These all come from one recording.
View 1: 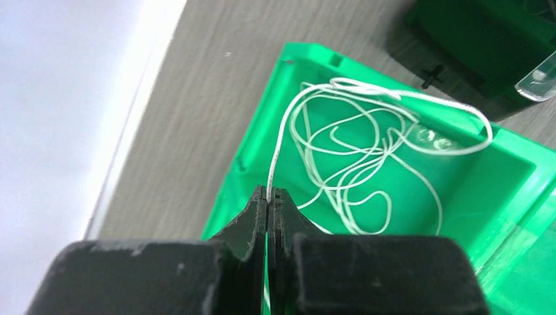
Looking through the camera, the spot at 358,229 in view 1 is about 9.1 inches away.
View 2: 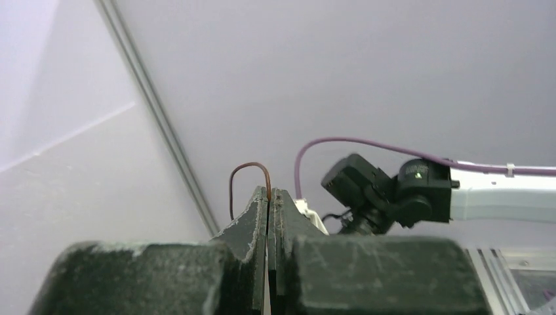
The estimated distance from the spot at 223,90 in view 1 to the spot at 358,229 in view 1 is 7.1 inches.
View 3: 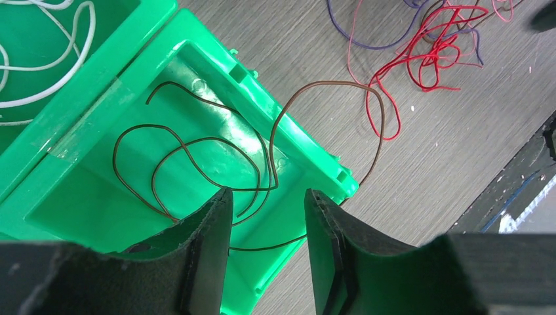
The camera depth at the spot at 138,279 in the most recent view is 1.9 inches.
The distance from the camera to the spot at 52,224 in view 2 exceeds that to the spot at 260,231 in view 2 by 16.7 inches.
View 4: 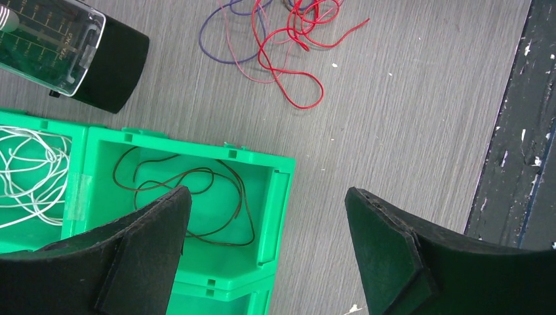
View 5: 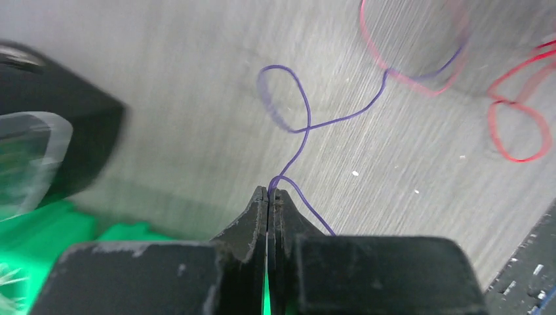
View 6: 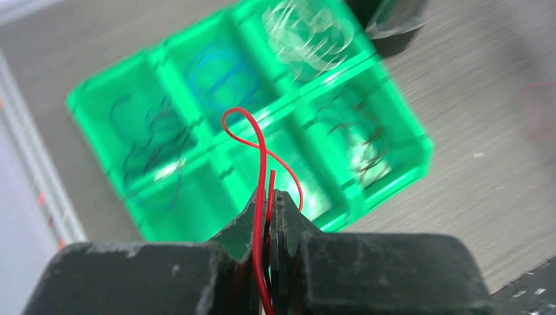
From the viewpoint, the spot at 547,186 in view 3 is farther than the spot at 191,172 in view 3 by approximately 8.8 inches.
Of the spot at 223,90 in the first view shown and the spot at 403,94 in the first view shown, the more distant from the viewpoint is the spot at 223,90 in the first view shown.
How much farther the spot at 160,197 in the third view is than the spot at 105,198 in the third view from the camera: 1.4 inches.
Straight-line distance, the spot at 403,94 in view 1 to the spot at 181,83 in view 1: 9.0 inches.
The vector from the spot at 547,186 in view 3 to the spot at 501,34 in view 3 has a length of 11.3 inches.
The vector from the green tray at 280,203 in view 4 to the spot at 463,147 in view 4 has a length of 8.5 inches.
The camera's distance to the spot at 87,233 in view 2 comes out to 22.5 inches.
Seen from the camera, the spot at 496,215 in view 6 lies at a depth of 17.2 inches.
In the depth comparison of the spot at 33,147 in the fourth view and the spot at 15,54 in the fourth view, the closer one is the spot at 15,54 in the fourth view.
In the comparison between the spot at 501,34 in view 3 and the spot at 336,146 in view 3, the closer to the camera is the spot at 336,146 in view 3.
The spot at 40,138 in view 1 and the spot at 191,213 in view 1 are 6.5 inches apart.
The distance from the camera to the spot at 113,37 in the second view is 26.1 inches.
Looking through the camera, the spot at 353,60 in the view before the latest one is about 8.9 inches away.
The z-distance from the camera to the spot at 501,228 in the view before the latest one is 10.8 inches.
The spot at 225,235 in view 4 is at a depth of 12.5 inches.
